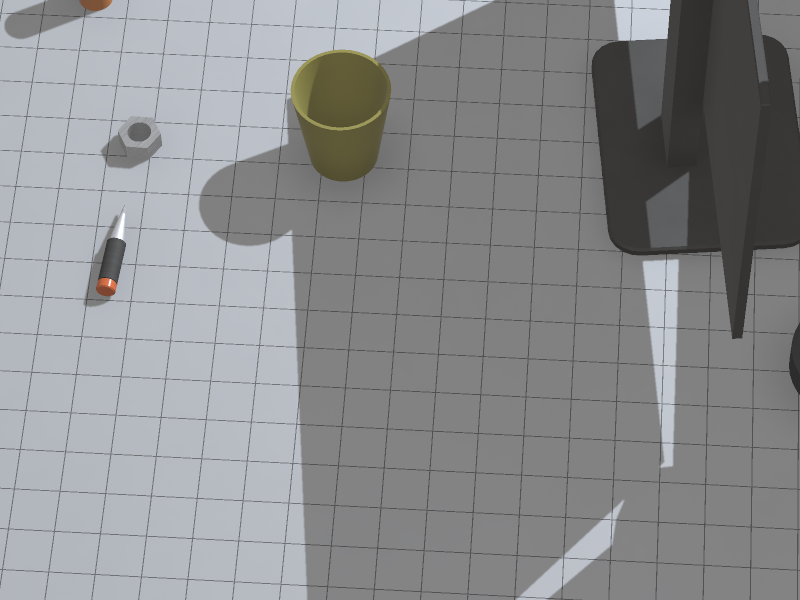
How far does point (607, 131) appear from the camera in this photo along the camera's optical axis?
2.939 meters

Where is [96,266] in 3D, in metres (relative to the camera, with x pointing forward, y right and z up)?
(2.883, -0.253, 0.028)

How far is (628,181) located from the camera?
2.910m

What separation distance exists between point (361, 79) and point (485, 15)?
0.557ft

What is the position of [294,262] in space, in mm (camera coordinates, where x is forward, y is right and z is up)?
(2882, -88, 31)

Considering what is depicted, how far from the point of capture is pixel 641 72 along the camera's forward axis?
9.753 feet

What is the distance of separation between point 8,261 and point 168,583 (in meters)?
0.338

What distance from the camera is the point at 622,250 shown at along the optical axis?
2880 mm

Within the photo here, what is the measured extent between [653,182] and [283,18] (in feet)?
1.199

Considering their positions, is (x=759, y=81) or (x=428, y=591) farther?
(x=428, y=591)

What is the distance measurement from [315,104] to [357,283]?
16.3cm

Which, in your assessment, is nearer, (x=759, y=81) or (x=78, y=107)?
(x=759, y=81)

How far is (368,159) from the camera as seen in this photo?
2908 millimetres

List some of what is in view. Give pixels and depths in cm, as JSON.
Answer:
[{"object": "marker", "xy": [113, 258], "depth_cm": 286.8}, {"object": "cup", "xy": [342, 111], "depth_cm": 294.1}]

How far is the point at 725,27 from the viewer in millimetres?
2667

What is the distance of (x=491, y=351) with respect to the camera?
9.290 ft

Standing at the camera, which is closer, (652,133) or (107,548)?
(107,548)

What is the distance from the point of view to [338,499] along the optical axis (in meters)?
2.757
